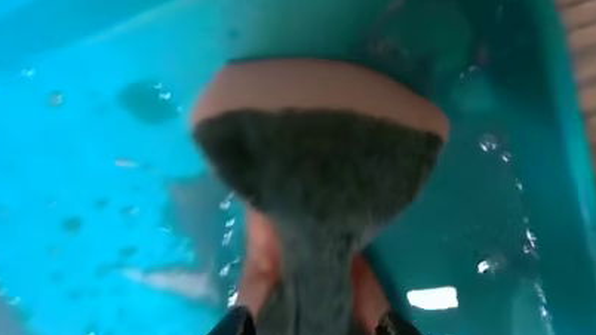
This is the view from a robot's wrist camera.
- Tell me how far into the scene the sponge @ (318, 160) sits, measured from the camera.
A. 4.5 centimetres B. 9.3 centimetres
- B
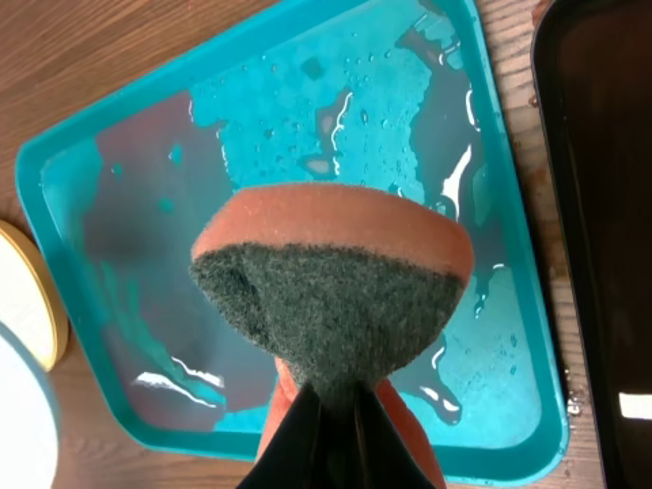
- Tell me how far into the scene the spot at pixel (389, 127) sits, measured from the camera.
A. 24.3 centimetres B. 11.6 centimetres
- A
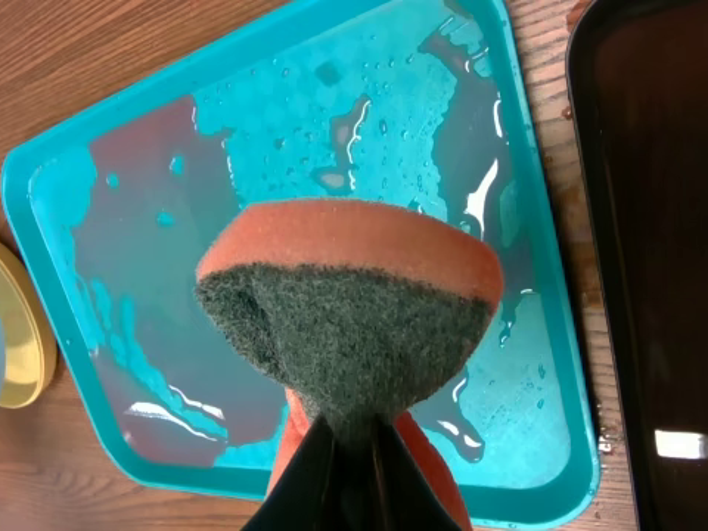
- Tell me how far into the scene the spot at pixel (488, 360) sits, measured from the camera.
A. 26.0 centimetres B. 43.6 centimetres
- A
